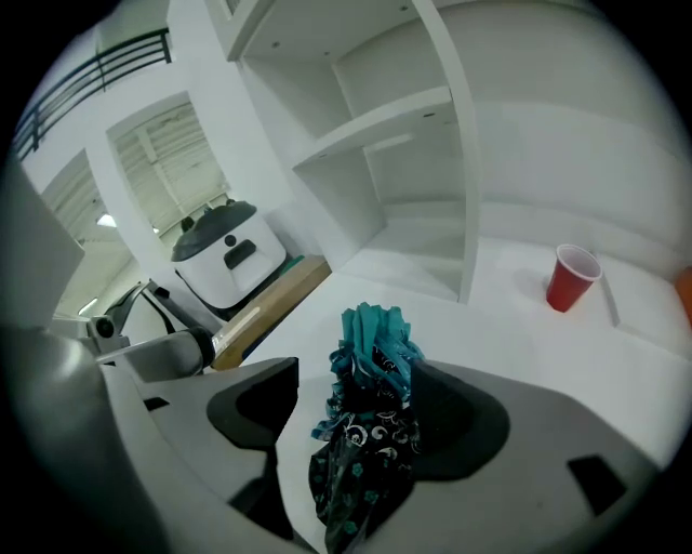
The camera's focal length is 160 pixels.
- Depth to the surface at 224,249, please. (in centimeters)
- 65.5 centimeters
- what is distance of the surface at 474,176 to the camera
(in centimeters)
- 11.8 centimeters
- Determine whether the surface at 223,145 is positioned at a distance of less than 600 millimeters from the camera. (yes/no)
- no
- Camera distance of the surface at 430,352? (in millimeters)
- 184 millimeters
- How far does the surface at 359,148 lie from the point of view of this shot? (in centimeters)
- 36.5 centimeters
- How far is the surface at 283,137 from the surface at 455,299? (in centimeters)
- 39.7 centimeters
